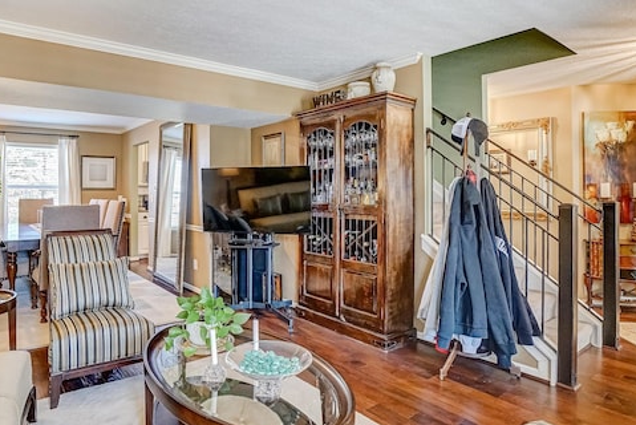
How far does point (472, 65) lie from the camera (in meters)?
4.49

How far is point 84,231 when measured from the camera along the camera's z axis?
11.8 ft

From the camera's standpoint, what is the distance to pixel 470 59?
175 inches

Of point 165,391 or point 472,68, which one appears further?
point 472,68

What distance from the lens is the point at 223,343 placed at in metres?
2.24

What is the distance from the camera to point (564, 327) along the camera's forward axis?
2.97 metres

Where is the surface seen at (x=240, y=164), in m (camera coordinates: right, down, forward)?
(-0.96, -0.60, 5.22)

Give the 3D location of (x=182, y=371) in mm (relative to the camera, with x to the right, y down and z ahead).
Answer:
(-665, 773, 2068)

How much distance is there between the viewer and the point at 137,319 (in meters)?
2.84

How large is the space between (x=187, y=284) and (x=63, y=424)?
324 centimetres

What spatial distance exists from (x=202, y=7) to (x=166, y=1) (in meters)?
0.22

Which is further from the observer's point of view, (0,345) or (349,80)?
(349,80)

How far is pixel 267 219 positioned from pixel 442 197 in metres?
1.68

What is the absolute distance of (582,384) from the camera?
3.04 metres

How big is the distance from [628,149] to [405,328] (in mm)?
3483

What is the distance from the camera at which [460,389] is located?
2.92 meters

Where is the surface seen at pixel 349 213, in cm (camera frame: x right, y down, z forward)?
(28, 0, 393)

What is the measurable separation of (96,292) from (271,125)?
2706 millimetres

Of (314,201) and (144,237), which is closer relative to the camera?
(314,201)

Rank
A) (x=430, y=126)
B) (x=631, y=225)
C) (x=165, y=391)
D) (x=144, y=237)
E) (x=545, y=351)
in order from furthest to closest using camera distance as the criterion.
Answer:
(x=144, y=237) → (x=631, y=225) → (x=430, y=126) → (x=545, y=351) → (x=165, y=391)

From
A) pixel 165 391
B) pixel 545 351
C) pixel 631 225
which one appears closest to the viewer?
pixel 165 391

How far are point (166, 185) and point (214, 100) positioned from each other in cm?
280

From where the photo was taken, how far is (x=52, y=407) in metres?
2.42
